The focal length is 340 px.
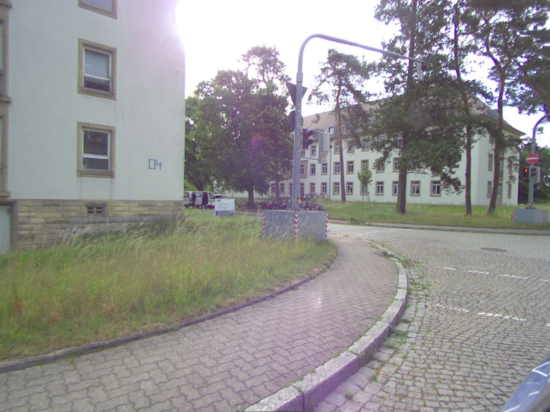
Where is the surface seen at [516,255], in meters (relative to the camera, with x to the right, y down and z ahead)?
(6.81, 1.34, 9.78)

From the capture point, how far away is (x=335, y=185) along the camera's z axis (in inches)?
2426

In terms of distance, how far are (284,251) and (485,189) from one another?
4634cm

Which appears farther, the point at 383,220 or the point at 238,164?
the point at 238,164

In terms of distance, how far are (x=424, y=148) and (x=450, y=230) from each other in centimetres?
546

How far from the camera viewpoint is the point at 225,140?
30.1 m

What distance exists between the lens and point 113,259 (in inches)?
238

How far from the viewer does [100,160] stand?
58.7 feet

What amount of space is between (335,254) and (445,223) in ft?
45.9

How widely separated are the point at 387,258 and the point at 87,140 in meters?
16.0

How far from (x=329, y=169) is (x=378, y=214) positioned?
133ft

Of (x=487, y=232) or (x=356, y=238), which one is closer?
(x=356, y=238)

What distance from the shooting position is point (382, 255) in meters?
9.32

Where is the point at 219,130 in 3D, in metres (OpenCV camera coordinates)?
(-4.68, -6.13, 28.84)

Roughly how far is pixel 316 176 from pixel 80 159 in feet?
173

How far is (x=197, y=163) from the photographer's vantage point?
50.6 meters

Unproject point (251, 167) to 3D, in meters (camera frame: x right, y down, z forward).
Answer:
(-2.18, -3.48, 32.15)

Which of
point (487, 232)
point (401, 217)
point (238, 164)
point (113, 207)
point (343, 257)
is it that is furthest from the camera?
point (238, 164)

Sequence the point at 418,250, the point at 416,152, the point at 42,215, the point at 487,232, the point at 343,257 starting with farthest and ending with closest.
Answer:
the point at 416,152 > the point at 487,232 > the point at 42,215 > the point at 418,250 > the point at 343,257

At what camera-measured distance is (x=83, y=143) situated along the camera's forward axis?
48.5 feet

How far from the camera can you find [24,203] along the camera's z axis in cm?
1336

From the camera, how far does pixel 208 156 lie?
2971cm

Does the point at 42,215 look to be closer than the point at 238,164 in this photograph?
Yes
